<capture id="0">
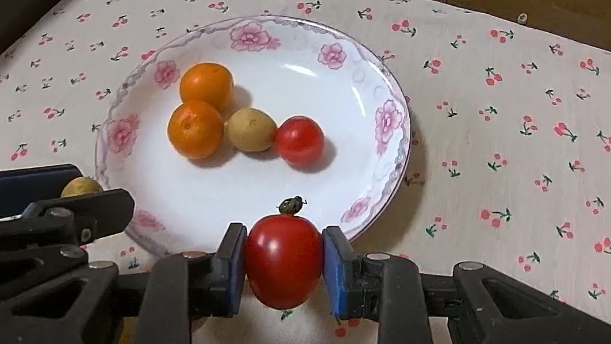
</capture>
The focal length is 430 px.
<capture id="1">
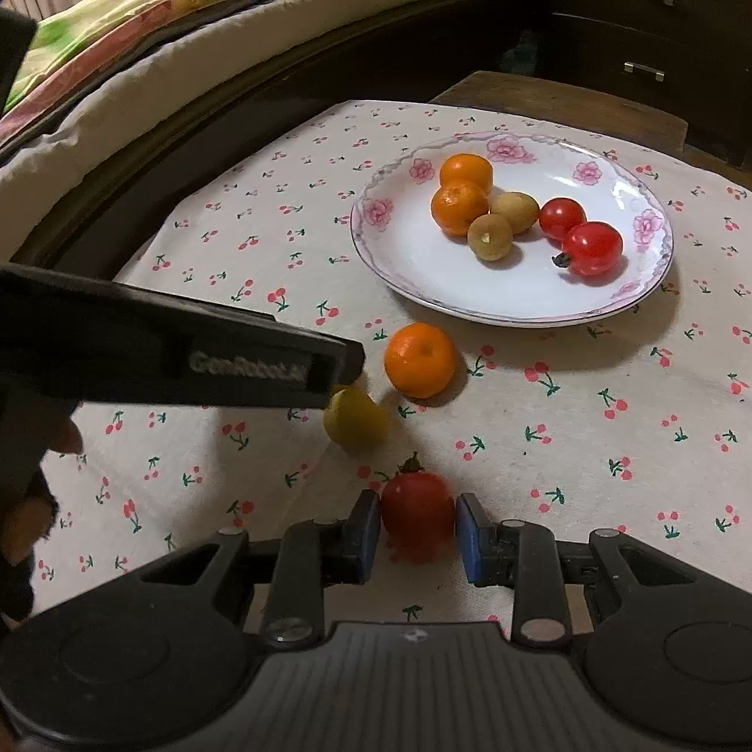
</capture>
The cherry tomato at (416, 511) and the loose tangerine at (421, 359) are 77 mm apart.
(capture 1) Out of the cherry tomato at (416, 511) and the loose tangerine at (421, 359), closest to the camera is the cherry tomato.
